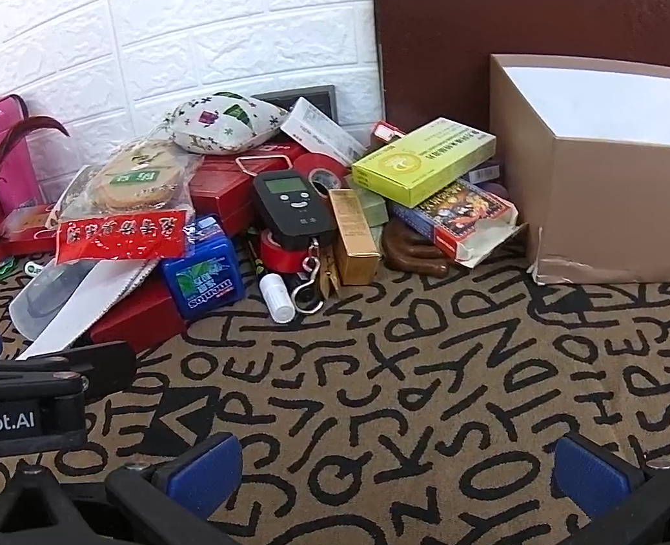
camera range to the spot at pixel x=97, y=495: 3 inches
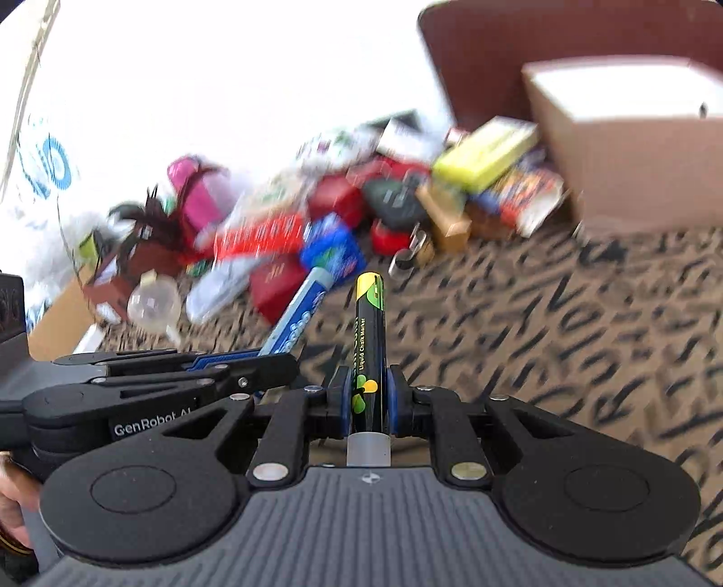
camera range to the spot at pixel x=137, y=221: 17 inches
